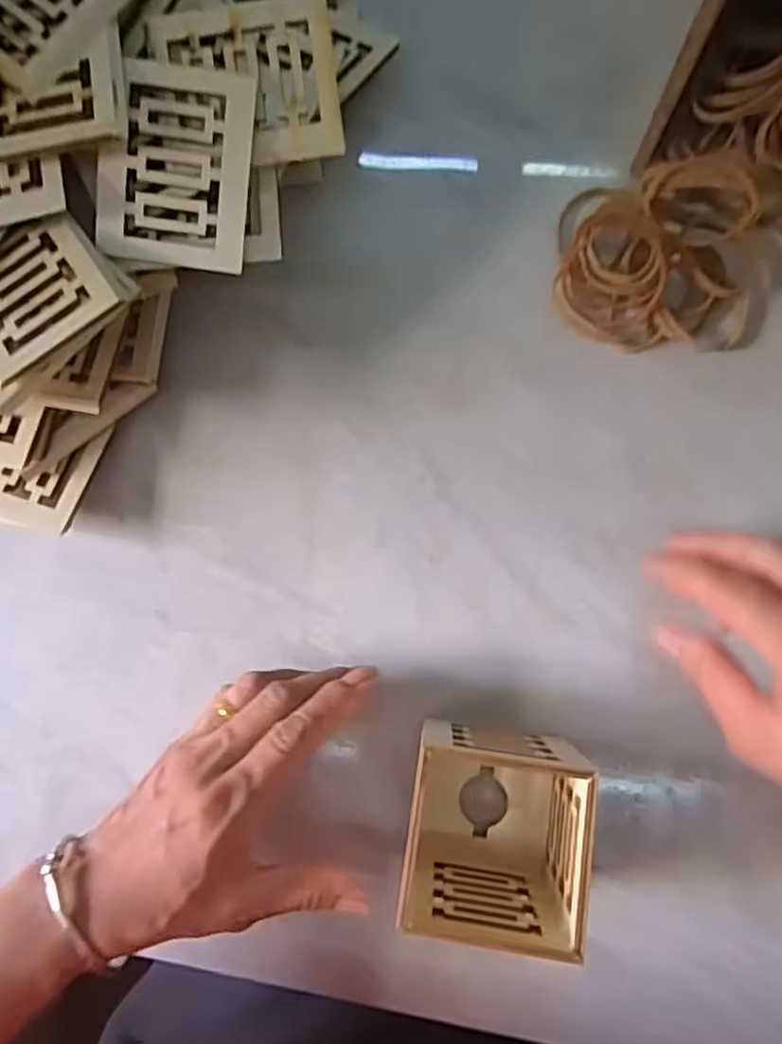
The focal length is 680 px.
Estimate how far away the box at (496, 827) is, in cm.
29.3
